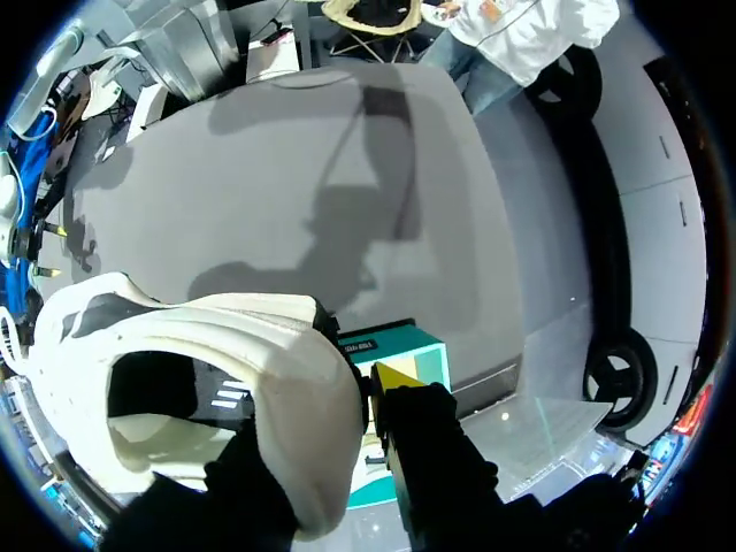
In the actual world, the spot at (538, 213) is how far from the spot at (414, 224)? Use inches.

60.2 in.

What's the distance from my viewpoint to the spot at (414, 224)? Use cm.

44.3 cm.

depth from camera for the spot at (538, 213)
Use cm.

135.0 cm.

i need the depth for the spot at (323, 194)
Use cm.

42.9 cm.

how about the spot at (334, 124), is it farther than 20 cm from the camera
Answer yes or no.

Yes.

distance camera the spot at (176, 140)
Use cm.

40.0 cm.

